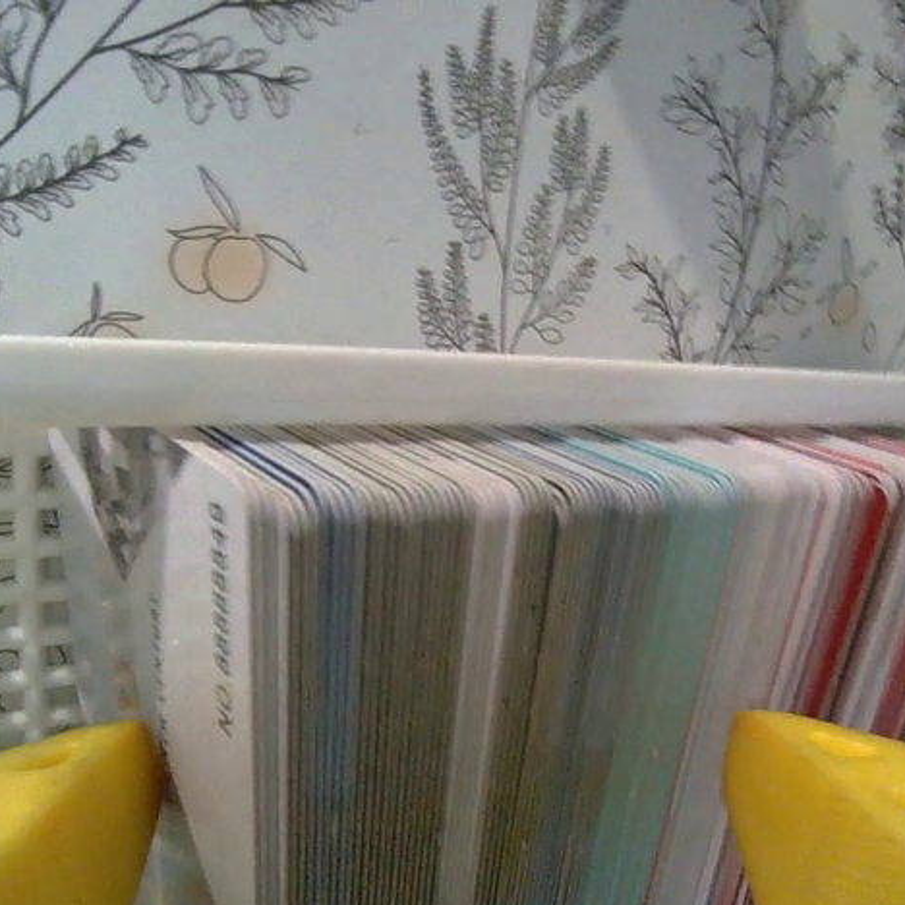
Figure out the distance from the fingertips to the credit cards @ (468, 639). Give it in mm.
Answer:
Roughly 26 mm
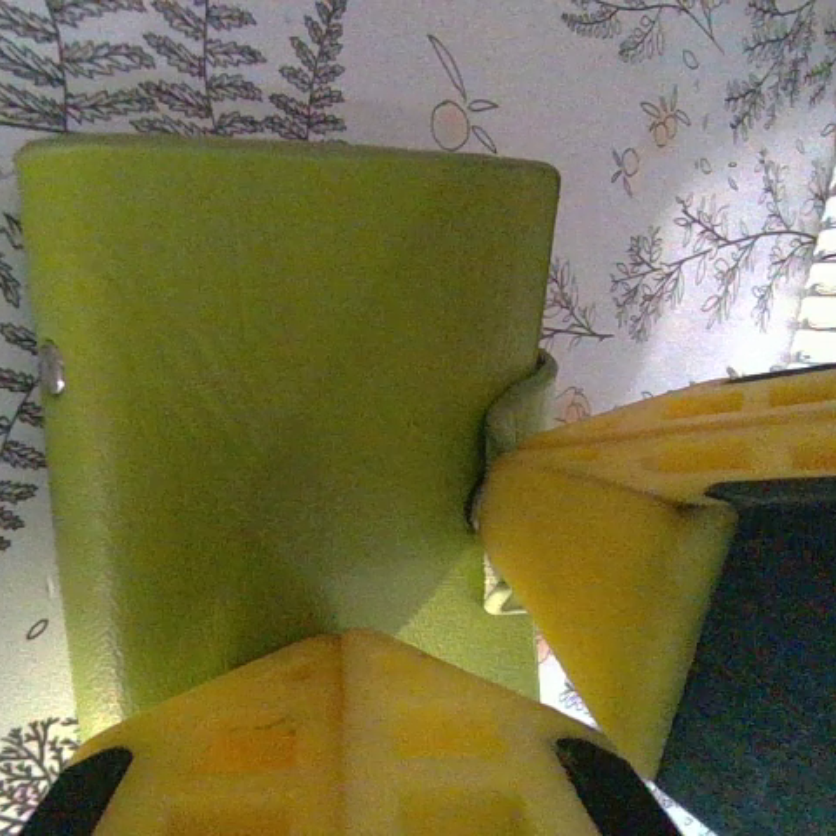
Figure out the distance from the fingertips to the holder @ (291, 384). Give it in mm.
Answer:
Roughly 41 mm
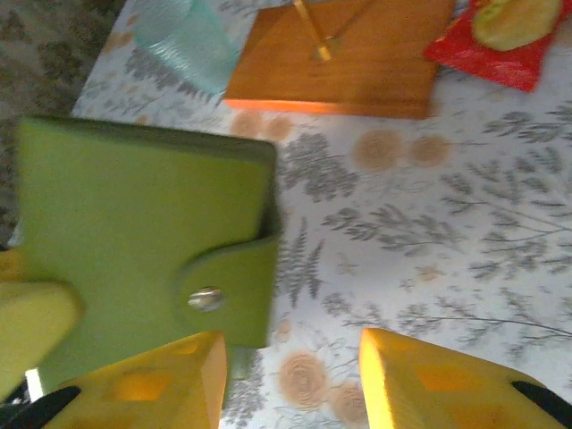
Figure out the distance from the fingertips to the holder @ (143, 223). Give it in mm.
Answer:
Roughly 60 mm
